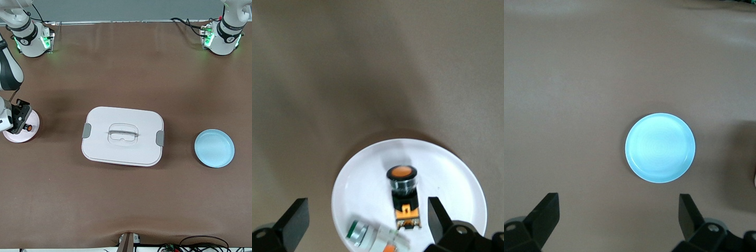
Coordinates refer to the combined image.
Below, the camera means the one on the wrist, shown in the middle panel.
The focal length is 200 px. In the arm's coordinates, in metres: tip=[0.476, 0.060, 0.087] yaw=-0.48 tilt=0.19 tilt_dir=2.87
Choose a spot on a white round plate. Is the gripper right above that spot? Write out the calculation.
White round plate: at (464, 183)
Where the gripper would land: (385, 164)
Offset right in the image: about 0.093 m
Offset up in the image: about -0.018 m
Image right, in the arm's axes = (cos(yaw), sin(yaw)) = (cos(-0.48), sin(-0.48)) = (0.887, -0.462)
Image up, in the arm's axes = (-sin(yaw), cos(yaw)) = (0.462, 0.887)
Move = offset right * image right + offset up * image up = 0.093 * (0.887, -0.462) + (-0.018) * (0.462, 0.887) = (0.074, -0.059) m
Goal = tip + move = (0.476, 0.060) + (0.074, -0.059) = (0.550, 0.001) m
Length of the move = sqrt(0.074^2 + (-0.059)^2) = 0.095 m
Lined up (within 0.02 m)? 0.095 >= 0.02, so no
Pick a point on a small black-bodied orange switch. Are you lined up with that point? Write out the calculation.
Small black-bodied orange switch: at (404, 194)
Where the gripper would land: (385, 164)
Offset right in the image: about 0.025 m
Offset up in the image: about -0.023 m
Image right, in the arm's axes = (cos(yaw), sin(yaw)) = (cos(-0.48), sin(-0.48)) = (0.887, -0.462)
Image up, in the arm's axes = (-sin(yaw), cos(yaw)) = (0.462, 0.887)
Move = offset right * image right + offset up * image up = 0.025 * (0.887, -0.462) + (-0.023) * (0.462, 0.887) = (0.012, -0.032) m
Goal = tip + move = (0.476, 0.060) + (0.012, -0.032) = (0.488, 0.028) m
Length of the move = sqrt(0.012^2 + (-0.032)^2) = 0.034 m
Lined up (within 0.02 m)? 0.034 >= 0.02, so no
